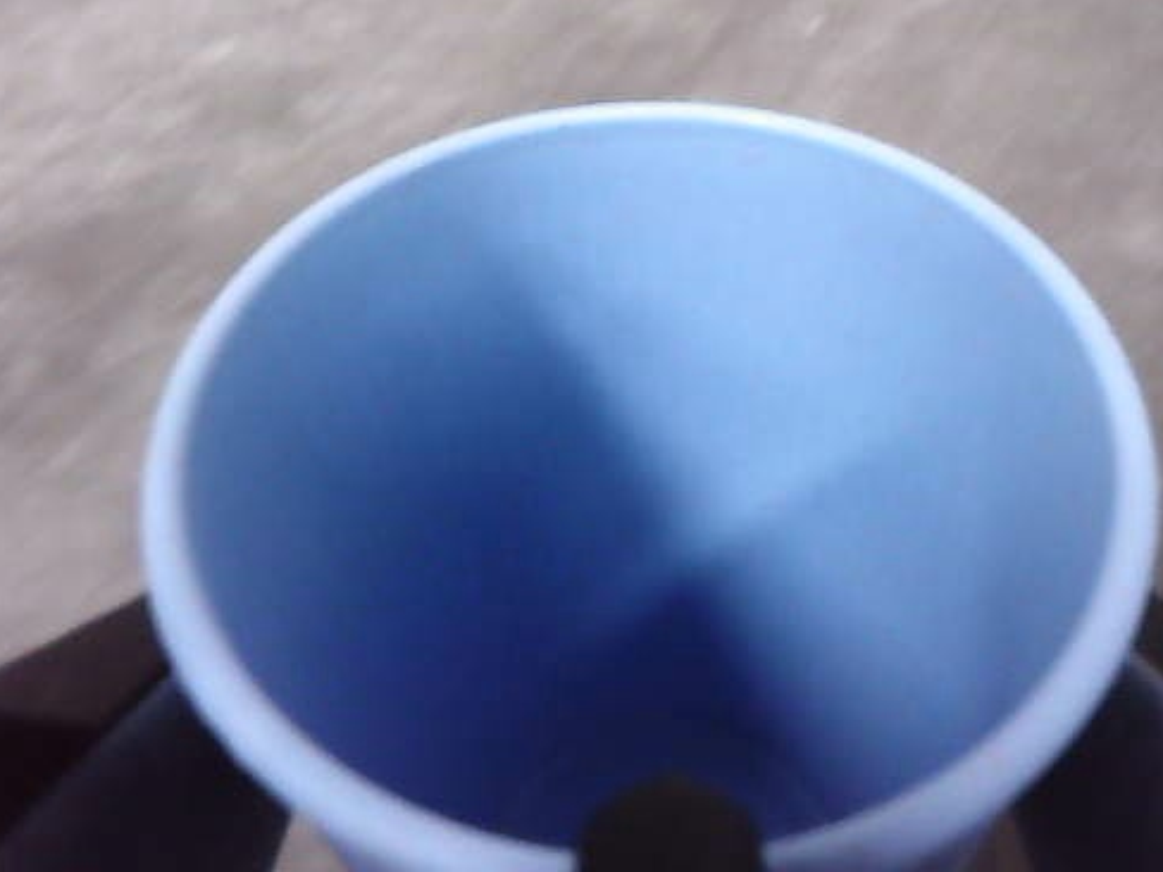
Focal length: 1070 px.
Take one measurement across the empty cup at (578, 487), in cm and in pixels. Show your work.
Physical size: about 6.9 cm
Edge pixels: (144, 487), (1157, 487)
Size in pixels = 1157 - 144 = 1013 px
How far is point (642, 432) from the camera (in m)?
0.13
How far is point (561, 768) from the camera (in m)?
0.15
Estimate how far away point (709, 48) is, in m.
0.36
